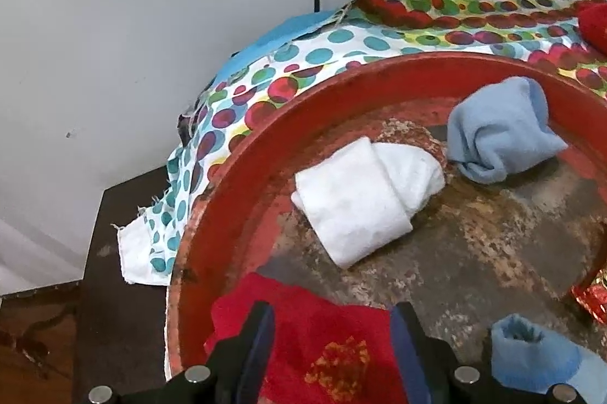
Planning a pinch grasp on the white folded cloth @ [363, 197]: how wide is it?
7.7 centimetres.
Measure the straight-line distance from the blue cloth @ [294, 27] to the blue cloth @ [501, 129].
23.0 centimetres.
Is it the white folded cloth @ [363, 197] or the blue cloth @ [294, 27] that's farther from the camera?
The blue cloth.
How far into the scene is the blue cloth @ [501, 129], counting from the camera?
16.4 centimetres.
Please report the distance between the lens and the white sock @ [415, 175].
17.6 centimetres.
